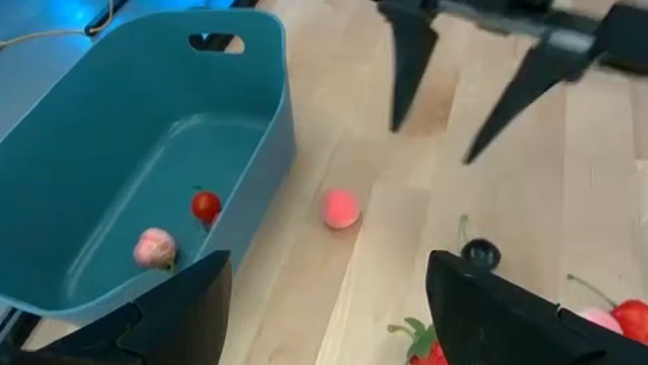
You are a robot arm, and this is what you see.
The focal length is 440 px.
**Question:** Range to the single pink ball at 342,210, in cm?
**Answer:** around 34.3 cm

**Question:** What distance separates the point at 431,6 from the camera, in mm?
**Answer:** around 275 mm

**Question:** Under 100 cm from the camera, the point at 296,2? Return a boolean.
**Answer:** true

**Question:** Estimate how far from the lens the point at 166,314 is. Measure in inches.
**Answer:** around 2.7 in

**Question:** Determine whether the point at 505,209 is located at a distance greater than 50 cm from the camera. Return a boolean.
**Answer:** false

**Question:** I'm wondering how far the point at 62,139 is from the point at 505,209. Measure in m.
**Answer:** around 0.367 m

